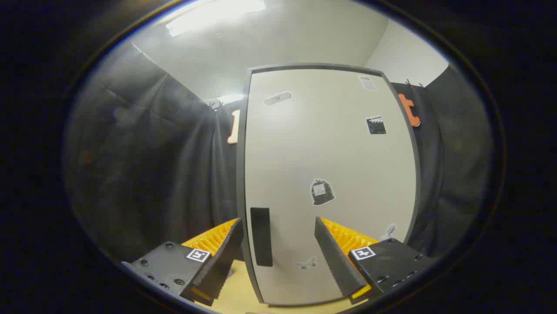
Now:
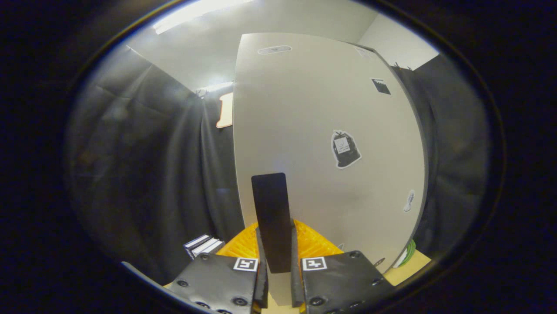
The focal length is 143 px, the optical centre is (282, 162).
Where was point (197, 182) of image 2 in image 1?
[205, 192]
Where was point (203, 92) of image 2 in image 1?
[216, 104]
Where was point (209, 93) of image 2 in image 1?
[222, 106]
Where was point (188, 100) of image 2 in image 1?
[202, 112]
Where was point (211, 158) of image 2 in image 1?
[220, 171]
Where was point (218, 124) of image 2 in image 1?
[229, 140]
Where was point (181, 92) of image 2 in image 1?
[195, 104]
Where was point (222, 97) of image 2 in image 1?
[234, 112]
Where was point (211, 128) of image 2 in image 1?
[222, 142]
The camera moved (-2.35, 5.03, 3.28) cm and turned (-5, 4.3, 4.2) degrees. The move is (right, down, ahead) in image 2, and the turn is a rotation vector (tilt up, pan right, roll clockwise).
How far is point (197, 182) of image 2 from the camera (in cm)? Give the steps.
Match in image 1: (205, 192)
Lens distortion: too large to triangulate
Depth by eye ~ 74.0 cm
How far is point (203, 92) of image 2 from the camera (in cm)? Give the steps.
Match in image 1: (216, 104)
Lens distortion: too large to triangulate
Depth by eye ~ 91.6 cm
